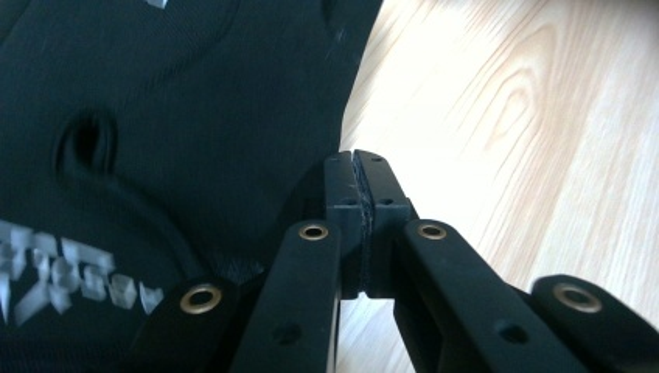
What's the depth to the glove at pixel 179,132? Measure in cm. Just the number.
9.8
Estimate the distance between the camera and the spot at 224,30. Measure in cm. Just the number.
10.5
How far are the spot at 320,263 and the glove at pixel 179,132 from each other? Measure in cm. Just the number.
6.1
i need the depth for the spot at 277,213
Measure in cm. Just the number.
10.1
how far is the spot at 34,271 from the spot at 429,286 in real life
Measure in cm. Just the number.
9.3
